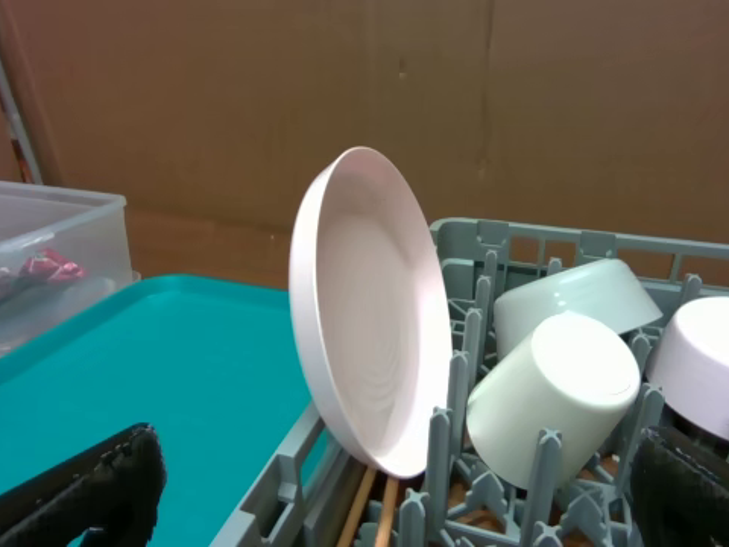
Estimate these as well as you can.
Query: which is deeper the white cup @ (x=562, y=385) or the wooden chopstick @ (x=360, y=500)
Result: The wooden chopstick
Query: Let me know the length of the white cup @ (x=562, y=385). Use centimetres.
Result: 10.0 centimetres
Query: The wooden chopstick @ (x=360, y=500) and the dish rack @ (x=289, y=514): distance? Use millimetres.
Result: 72 millimetres
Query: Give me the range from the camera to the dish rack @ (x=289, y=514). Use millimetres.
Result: 204 millimetres
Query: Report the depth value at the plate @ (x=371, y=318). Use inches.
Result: 11.9 inches
